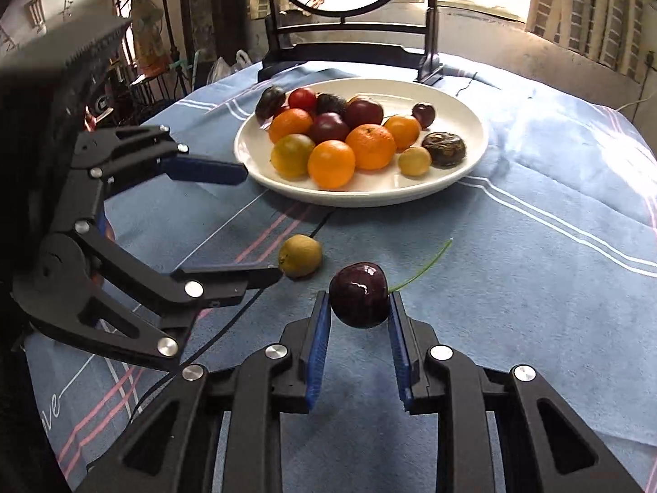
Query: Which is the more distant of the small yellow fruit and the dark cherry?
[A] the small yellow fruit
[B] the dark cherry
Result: A
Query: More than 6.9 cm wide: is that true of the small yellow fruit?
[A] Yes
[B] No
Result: B
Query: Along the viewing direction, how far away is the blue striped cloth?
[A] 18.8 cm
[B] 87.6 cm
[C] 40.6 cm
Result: A
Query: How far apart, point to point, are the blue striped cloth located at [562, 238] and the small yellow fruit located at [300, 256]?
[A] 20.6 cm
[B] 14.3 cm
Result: A
